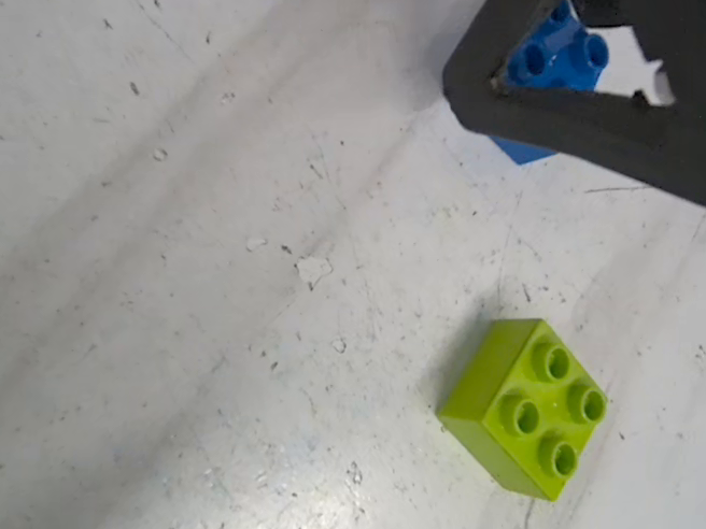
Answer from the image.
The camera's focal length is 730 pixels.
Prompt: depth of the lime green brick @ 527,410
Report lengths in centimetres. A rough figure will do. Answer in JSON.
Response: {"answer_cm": 18}

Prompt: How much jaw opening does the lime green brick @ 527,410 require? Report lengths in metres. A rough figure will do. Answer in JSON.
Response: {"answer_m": 0.04}

